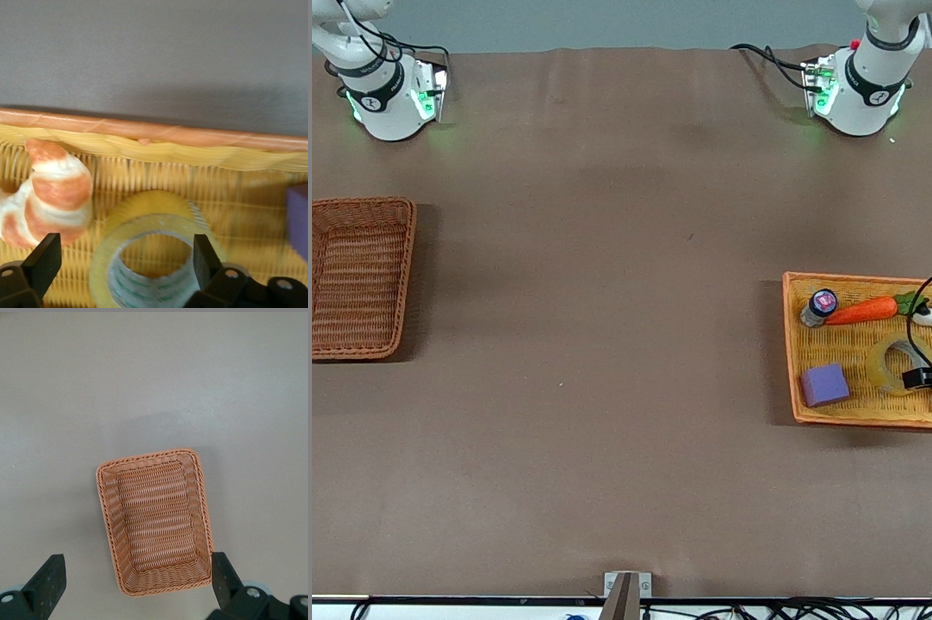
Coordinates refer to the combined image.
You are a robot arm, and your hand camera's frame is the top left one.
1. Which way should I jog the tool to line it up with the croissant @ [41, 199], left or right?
left
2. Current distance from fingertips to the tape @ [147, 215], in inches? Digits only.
1.2
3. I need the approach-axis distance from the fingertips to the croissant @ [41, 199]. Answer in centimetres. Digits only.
2.5
